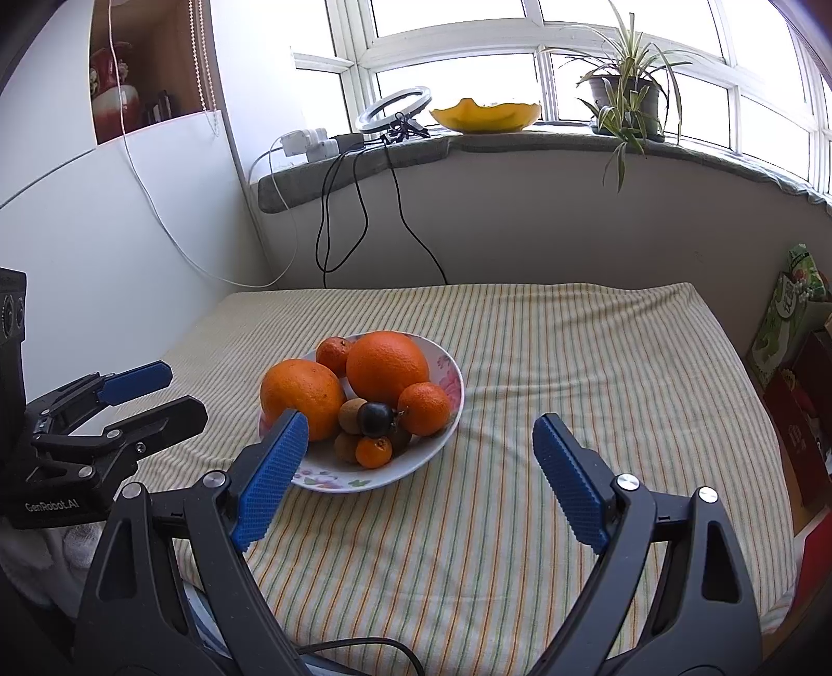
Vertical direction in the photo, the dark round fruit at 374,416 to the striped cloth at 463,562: down.
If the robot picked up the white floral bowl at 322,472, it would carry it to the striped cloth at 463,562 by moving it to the right in the frame.
